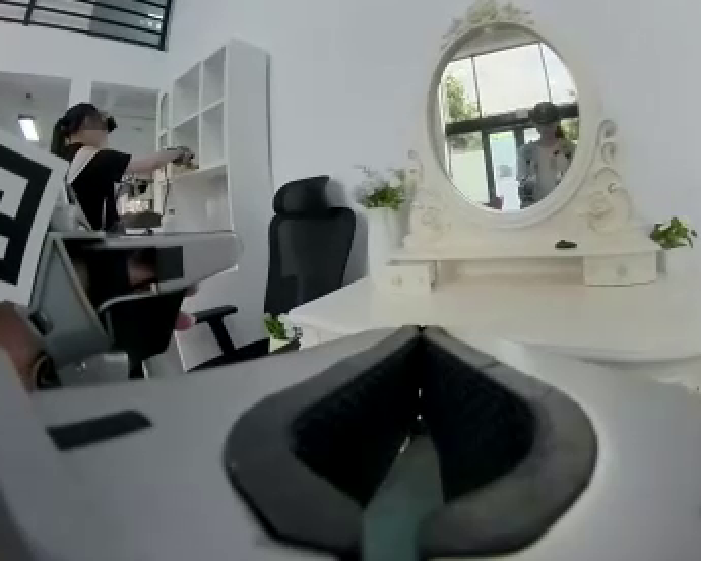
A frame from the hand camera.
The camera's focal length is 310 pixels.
How far is the spot at (x=427, y=194) from where the picture was taken? I need it in metres.
=> 0.905
Does the spot at (x=185, y=64) lie beyond 1.6 m of the camera?
=> Yes.
For this image, determine the depth of the spot at (x=267, y=68). I need it in metres.
=> 1.427
What's the length of the vector from the spot at (x=427, y=194) to the spot at (x=185, y=64)? I need it in metres.
=> 2.740
What is the direct line distance between the spot at (x=458, y=236) and the spot at (x=588, y=110)? I need it in metres.
=> 0.522
